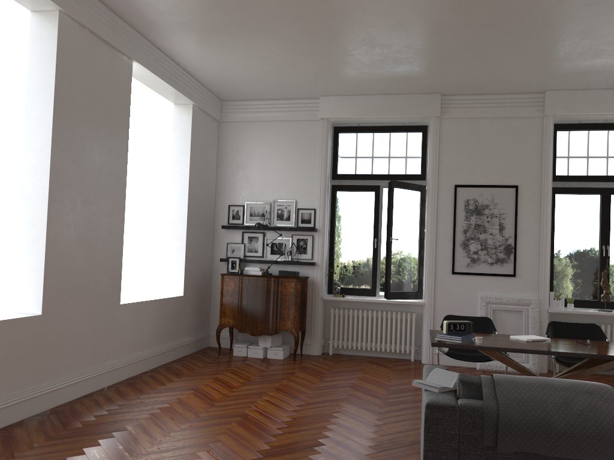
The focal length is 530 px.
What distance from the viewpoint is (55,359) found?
16.3ft

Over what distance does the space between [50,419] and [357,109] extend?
578 cm

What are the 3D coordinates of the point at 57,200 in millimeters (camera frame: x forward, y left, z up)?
(4915, 2303, 382)

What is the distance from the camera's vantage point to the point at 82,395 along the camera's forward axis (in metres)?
5.35

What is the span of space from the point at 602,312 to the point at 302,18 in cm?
558

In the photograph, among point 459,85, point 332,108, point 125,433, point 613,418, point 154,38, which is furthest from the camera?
point 332,108

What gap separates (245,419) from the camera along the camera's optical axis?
4.80 m

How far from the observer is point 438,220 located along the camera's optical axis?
789cm

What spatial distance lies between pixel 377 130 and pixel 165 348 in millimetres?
4558

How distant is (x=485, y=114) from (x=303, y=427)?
17.7 ft

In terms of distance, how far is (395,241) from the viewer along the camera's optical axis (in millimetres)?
7826

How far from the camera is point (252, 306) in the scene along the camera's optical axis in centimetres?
771

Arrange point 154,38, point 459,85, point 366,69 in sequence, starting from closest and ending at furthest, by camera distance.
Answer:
point 154,38 < point 366,69 < point 459,85

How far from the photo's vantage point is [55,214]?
4889mm

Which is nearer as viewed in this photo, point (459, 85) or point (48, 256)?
point (48, 256)

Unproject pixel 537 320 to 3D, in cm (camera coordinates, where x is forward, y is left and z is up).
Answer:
(745, -323, -111)

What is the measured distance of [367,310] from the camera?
27.1 feet

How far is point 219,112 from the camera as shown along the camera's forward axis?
8.58 m

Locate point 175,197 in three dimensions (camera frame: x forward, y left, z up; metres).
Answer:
(7.68, 1.90, 0.63)

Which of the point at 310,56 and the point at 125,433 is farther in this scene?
the point at 310,56

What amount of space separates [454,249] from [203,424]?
4657 millimetres

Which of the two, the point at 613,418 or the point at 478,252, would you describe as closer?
the point at 613,418

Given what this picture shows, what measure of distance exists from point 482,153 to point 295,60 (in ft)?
10.1
